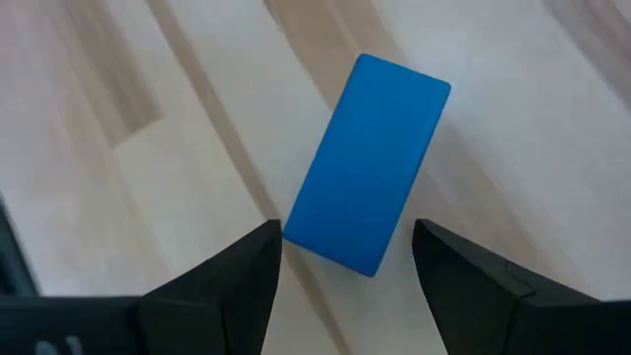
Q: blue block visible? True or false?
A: True
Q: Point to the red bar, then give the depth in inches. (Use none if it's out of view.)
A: none
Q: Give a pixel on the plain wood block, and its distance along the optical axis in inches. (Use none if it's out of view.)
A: none
